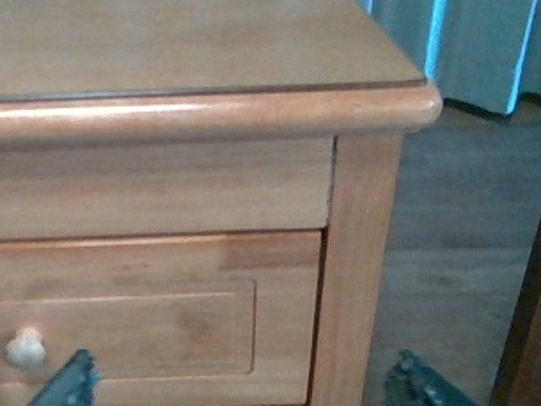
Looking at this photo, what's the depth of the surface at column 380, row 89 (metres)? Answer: The depth is 0.391 m.
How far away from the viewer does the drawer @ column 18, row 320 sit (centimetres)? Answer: The drawer @ column 18, row 320 sits about 43.7 cm away.
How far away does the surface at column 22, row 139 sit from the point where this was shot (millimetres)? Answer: Somewhere near 361 mm.
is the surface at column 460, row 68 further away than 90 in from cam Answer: no
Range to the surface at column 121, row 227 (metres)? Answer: It's 0.413 m away.
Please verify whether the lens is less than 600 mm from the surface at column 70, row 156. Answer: yes
